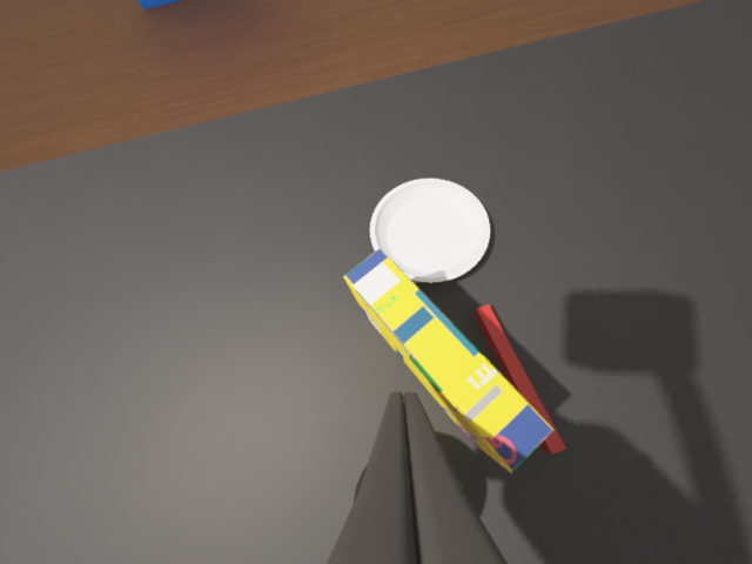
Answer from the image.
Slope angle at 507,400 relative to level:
0°
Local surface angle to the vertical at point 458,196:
40°
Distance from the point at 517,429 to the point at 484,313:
0.096 m
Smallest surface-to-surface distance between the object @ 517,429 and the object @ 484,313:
0.017 m
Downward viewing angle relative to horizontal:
69°
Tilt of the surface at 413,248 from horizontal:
0°
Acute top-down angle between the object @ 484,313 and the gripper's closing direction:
68°
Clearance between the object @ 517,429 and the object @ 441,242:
0.014 m
